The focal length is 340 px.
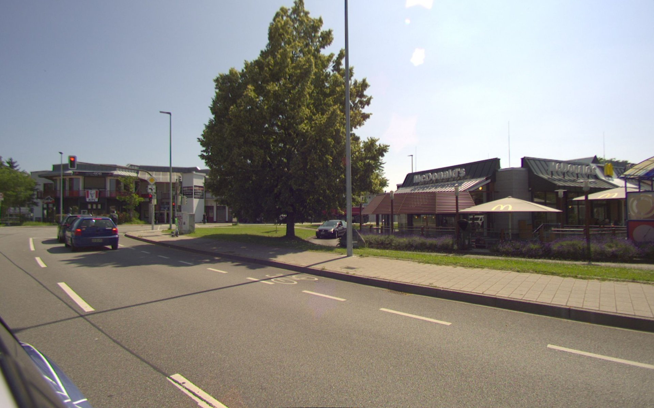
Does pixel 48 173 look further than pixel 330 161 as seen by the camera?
Yes

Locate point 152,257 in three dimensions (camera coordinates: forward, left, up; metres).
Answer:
(11.78, 5.87, -1.85)

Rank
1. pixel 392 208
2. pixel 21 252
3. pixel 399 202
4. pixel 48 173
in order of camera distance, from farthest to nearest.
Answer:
pixel 48 173 > pixel 399 202 > pixel 392 208 > pixel 21 252

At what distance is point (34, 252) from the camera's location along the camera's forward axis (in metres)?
13.3

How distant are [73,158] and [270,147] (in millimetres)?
20647

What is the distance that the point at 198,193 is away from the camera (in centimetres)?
5297

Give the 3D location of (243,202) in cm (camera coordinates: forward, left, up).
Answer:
(1598, 367, 1)

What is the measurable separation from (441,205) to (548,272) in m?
14.4

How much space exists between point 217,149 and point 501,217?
18538mm

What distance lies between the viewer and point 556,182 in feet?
69.5

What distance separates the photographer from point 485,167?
78.1ft

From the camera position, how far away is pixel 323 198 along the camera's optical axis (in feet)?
59.0

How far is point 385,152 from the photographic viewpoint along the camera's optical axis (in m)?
14.8

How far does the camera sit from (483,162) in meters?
24.2

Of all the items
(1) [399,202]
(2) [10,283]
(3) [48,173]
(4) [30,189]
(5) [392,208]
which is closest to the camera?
(2) [10,283]

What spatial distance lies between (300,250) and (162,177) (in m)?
49.4

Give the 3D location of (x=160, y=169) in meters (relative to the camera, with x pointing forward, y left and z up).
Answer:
(56.92, 27.02, 5.45)

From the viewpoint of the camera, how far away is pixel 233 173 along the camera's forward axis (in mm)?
15773

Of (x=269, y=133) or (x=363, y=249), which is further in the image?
(x=269, y=133)

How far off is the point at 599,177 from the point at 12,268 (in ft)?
109

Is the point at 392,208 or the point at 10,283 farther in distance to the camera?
the point at 392,208

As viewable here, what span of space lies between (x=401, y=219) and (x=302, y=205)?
53.1 feet

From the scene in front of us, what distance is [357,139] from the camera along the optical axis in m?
17.3
